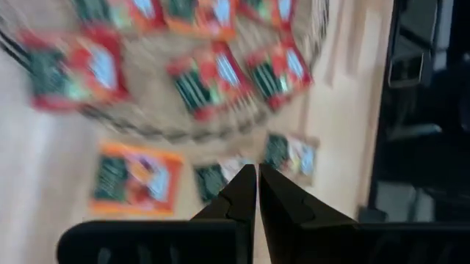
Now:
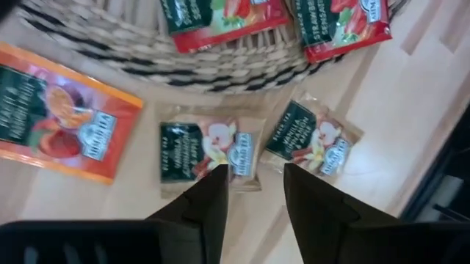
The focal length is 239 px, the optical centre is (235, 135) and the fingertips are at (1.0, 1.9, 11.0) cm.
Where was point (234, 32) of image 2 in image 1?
[225, 103]
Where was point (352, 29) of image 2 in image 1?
[290, 82]
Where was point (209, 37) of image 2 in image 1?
[212, 109]
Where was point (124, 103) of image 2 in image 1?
[172, 161]
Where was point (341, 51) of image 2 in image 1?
[288, 95]
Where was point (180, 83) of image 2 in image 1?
[201, 140]
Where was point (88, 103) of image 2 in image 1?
[153, 166]
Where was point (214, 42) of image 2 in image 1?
[216, 111]
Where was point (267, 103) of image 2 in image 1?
[255, 138]
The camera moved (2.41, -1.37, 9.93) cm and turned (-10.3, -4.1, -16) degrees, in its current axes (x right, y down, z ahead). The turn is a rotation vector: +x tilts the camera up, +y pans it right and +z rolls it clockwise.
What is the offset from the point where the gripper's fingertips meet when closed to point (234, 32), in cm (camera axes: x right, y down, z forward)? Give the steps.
Same point in image 1: (225, 103)
Lens distortion: small
With the camera's turn undone = (225, 103) rotated by (10.3, 4.1, 16) degrees = (258, 59)
Disparity in y = 59 − 32 = 27 px
Pixels from centre = 59 − 135 = -76 px
Depth = (focal length × move down − pixels from centre × move ahead) ÷ disparity = (239 × (-1.37) − (-76) × 9.93) ÷ 27 = (-327.43 − (-754.68)) ÷ 27 = 427.25 ÷ 27 = 15.8 cm
Right of the camera = (x − centre x) × depth ÷ focal length = (234 − 235) × 15.8 ÷ 239 = -0.1 cm
Down from the camera = (y − centre y) × depth ÷ focal length = (32 − 135) × 15.8 ÷ 239 = -6.8 cm
From the fingertips = (right, down, depth) − fingertips = (-0.1, -6.8, 15.8) − (1.0, 1.9, 11.0) = (-1.1, -8.7, 4.8) cm
If I closed now, would that point be between the fingertips? no
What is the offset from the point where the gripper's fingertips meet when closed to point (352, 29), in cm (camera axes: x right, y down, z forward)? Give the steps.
Same point in image 1: (290, 82)
Lens distortion: small
With the camera's turn undone = (290, 82) rotated by (10.3, 4.1, 16) degrees = (331, 55)
Disparity in y = 55 − 29 = 26 px
Pixels from centre = 55 − 135 = -80 px
Depth = (focal length × move down − pixels from centre × move ahead) ÷ disparity = (239 × (-1.37) − (-80) × 9.93) ÷ 26 = (-327.43 − (-794.4)) ÷ 26 = 466.97 ÷ 26 = 18.0 cm
Right of the camera = (x − centre x) × depth ÷ focal length = (352 − 235) × 18.0 ÷ 239 = 8.8 cm
Down from the camera = (y − centre y) × depth ÷ focal length = (29 − 135) × 18.0 ÷ 239 = -8.0 cm
From the fingertips = (right, down, depth) − fingertips = (8.8, -8.0, 18.0) − (1.0, 1.9, 11.0) = (7.8, -9.9, 7.0) cm
If I closed now, would that point be between the fingertips? no
